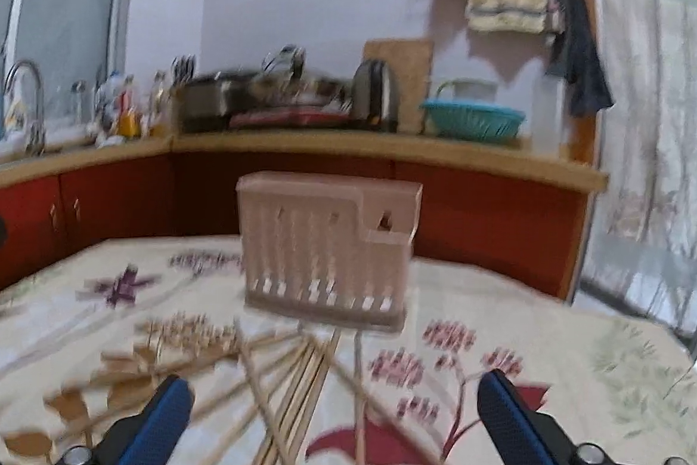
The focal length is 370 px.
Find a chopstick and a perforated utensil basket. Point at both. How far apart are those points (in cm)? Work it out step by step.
Chopstick: at (324, 353), depth ≈ 34.6 cm
Perforated utensil basket: at (327, 245), depth ≈ 35.2 cm
Gap in the image plane ≈ 10.3 cm
Depth gap = 35.2 - 34.6 = 0.6 cm
Total distance = √(gap in the image plane² + depth gap²) = √(10.3² + 0.6²) = 10.3 cm
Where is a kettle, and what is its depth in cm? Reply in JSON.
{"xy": [374, 83], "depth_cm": 90.0}
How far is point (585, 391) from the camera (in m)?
0.283
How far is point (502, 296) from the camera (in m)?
0.480
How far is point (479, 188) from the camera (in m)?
0.605
